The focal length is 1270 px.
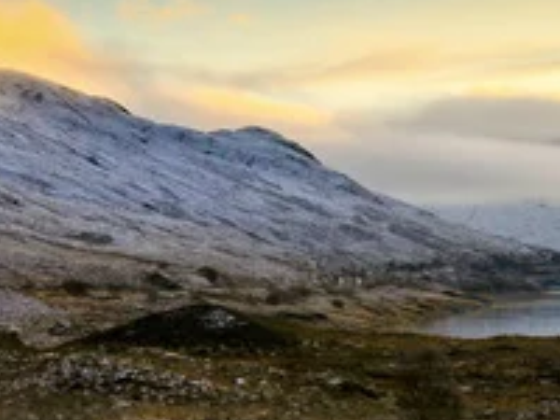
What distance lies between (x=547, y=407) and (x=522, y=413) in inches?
60.8

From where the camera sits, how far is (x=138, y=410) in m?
44.9

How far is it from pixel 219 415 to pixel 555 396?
18199 mm

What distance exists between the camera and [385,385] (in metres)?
57.5

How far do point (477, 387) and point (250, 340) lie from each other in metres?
14.9

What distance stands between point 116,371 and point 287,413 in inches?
312

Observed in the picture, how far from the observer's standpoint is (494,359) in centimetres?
6884

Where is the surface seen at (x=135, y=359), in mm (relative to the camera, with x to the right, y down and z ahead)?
(-5794, 6130, 53514)

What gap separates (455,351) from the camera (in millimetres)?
75030

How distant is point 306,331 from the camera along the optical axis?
78.2 meters

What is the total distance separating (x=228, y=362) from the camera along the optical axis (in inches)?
2286

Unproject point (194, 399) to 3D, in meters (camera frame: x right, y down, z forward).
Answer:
(-3.10, 7.02, 48.28)

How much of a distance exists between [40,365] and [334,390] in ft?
38.3

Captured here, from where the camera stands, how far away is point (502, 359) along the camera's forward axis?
6859 cm

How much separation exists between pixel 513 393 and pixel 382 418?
12.0 metres

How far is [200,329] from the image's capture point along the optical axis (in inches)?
2749

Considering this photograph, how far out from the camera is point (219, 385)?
50810 mm

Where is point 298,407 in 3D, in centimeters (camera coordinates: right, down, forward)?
(72, 739, 4811)
